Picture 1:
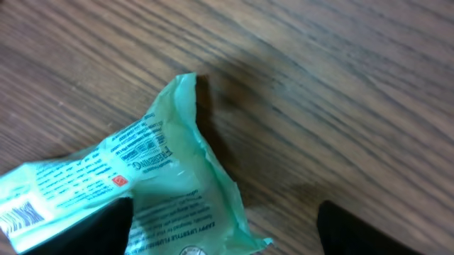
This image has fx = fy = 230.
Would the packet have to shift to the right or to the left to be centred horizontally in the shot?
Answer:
Right.
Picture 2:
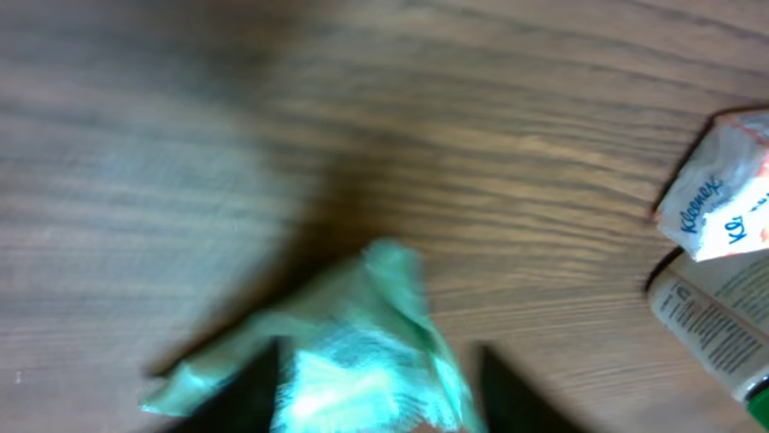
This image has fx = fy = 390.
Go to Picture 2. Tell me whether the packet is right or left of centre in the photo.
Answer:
Right.
